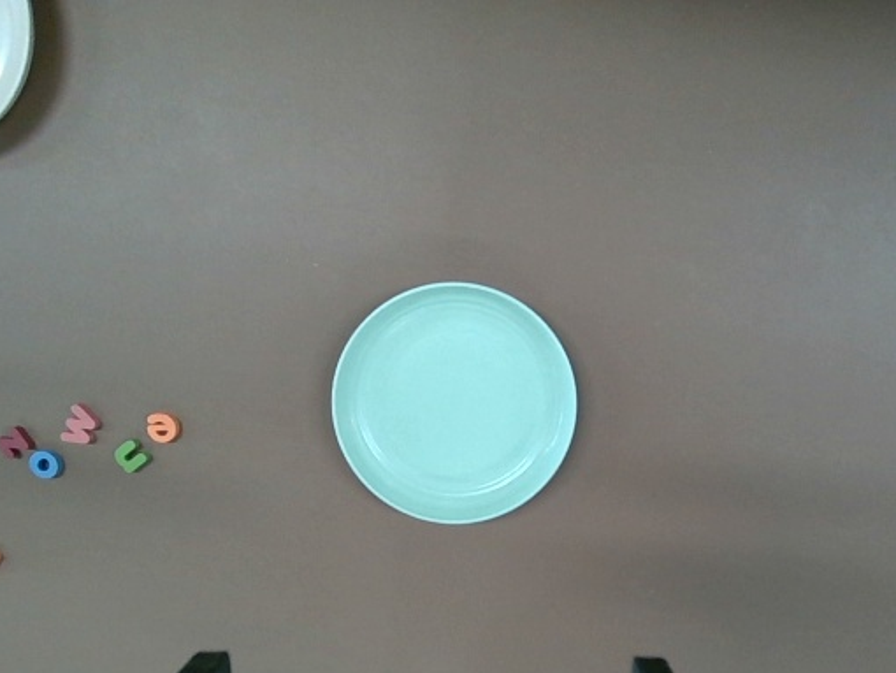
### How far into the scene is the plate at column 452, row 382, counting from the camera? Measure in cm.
56.7 cm

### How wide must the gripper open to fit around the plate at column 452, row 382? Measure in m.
0.197 m

